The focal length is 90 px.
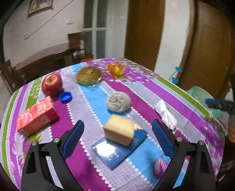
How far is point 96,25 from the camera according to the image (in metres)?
1.75

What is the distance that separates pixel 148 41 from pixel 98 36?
52.13 inches

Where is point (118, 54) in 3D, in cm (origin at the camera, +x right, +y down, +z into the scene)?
(-0.4, -116.5, 227.0)

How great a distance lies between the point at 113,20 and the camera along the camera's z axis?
179.0cm

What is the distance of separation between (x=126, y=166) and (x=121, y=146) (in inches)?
1.59

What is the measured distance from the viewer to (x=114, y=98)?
202 millimetres

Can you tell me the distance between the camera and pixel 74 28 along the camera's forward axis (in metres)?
1.43

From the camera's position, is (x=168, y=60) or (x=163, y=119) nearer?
(x=163, y=119)

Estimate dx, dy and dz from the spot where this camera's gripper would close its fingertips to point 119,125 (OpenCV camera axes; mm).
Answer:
(1, 8, 2)

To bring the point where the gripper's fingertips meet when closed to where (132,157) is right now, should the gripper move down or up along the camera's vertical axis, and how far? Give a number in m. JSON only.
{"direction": "down", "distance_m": 0.075}

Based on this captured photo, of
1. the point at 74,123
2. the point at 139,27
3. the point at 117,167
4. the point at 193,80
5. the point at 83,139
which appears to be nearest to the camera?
the point at 117,167

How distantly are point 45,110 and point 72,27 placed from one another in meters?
2.21

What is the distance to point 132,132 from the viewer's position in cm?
12.6

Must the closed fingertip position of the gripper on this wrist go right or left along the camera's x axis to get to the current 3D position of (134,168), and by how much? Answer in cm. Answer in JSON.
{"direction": "right", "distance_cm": 2.8}

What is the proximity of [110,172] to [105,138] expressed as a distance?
0.07 meters

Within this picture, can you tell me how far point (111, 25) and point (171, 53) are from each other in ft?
5.88

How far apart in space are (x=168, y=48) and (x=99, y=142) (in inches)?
62.37

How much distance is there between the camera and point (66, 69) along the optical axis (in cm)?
41.1

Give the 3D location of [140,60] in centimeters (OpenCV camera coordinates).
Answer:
(52.7, -90.2, 203.7)

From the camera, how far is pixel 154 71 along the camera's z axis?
62.28 inches

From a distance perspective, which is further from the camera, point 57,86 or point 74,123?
point 57,86

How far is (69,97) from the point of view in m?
0.23

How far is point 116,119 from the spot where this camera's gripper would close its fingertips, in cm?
1.1

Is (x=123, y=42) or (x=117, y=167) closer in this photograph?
(x=117, y=167)

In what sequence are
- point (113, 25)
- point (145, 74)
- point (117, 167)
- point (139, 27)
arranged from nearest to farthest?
point (117, 167) → point (145, 74) → point (139, 27) → point (113, 25)

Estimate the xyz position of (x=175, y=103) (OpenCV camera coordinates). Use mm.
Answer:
(192, 18, 258)

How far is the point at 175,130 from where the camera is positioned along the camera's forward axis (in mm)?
179
